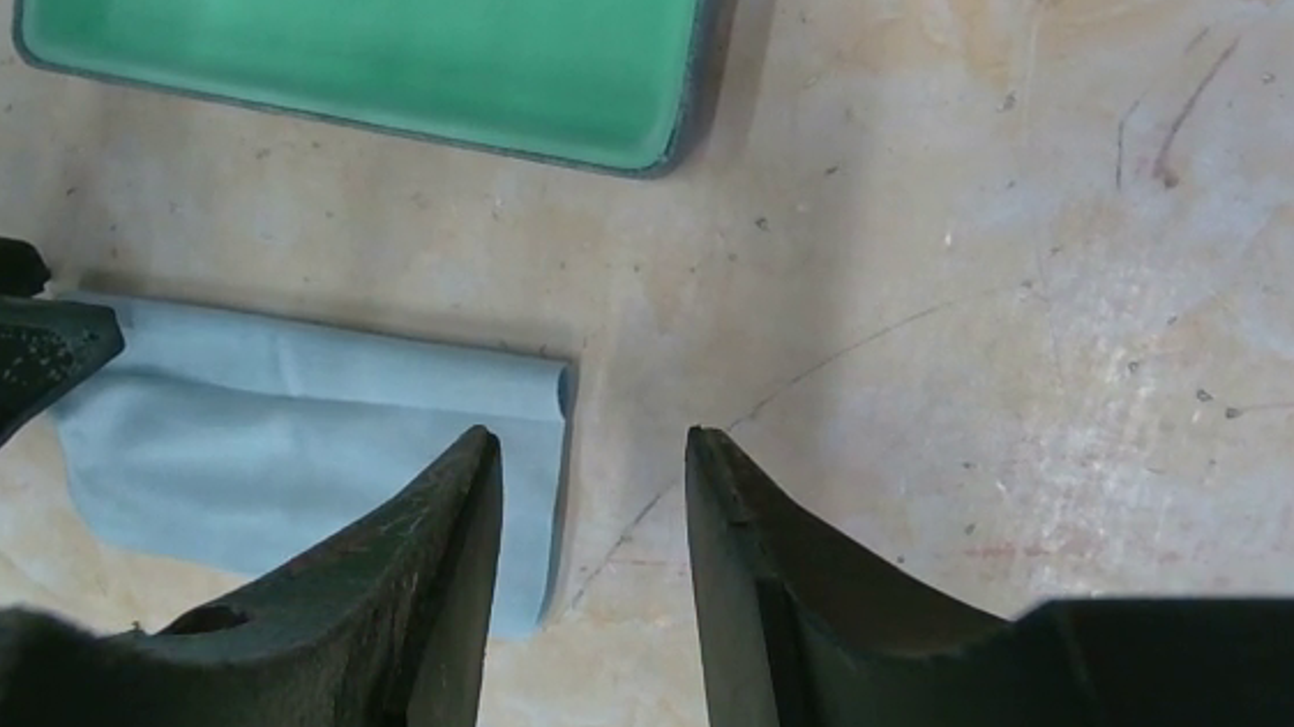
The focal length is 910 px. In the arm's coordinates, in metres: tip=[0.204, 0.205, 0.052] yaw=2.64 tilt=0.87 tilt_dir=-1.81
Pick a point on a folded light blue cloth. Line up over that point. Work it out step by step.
Folded light blue cloth: pixel (310, 441)
Going straight down, the gripper lands at: (659, 409)
Gap right in the picture ≈ -0.085 m
Gap up in the picture ≈ -0.012 m
Picture right, in the arm's axes = (cos(yaw), sin(yaw)) = (cos(2.64), sin(2.64)) = (-0.877, 0.481)
Picture up, in the arm's axes = (-sin(yaw), cos(yaw)) = (-0.481, -0.877)
Move = gap right × picture right + gap up × picture up = -0.085 × (-0.877, 0.481) + (-0.012) × (-0.481, -0.877) = (0.080, -0.030) m
Target = tip + move = (0.204, 0.205) + (0.080, -0.030) = (0.284, 0.175) m
Distance to move = √(0.080² + (-0.030)²) = 0.085 m
Lined up to begin with (within 0.02 m)? 0.085 ≥ 0.02, so no
